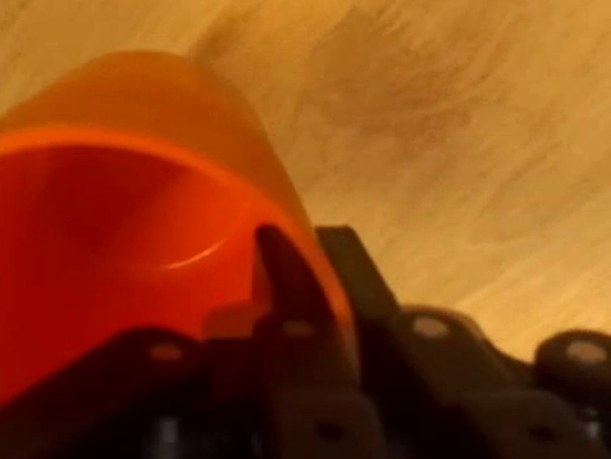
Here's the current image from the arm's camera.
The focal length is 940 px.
Input: I'd like to know which is nearer the camera: pixel (44, 249) or pixel (80, 408). Reply in plain English.
Output: Going with pixel (80, 408).
Input: I'd like to know which is nearer the camera: pixel (7, 286) or pixel (594, 96). Reply in plain English.
Output: Going with pixel (7, 286).
Input: I'd like to know which is nearer the camera: pixel (479, 251) or pixel (109, 362). Reply in plain English.
Output: Going with pixel (109, 362).
Input: what depth is pixel (386, 330) at
[millimeters] A rough figure will do. Reply in plain English.
Output: Pixel (386, 330) sits about 135 mm away.
Input: I need the actual distance from pixel (109, 362) to pixel (386, 330), not the on-screen one. [millimeters] A rough figure will do. Reply in plain English.
Output: They're about 40 mm apart.
Input: Taking depth into account, what's the distance between pixel (44, 249) and pixel (7, 286) (millimeters)? A rough figure will do. Reply in plain English.
Output: About 17 mm.
